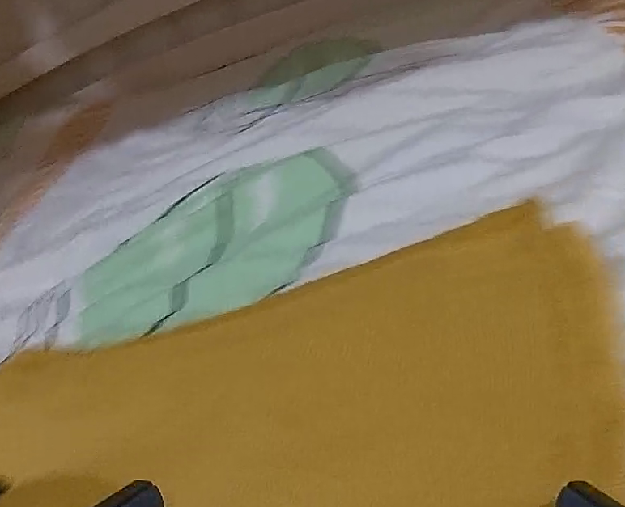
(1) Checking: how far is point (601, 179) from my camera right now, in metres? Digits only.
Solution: 0.320
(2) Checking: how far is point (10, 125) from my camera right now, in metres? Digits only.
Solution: 1.113
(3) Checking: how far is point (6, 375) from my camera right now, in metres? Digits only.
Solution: 0.375
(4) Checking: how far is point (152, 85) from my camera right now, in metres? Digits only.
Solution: 1.134
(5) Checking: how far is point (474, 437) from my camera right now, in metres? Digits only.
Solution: 0.180
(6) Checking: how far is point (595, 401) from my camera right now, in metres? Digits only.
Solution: 0.173
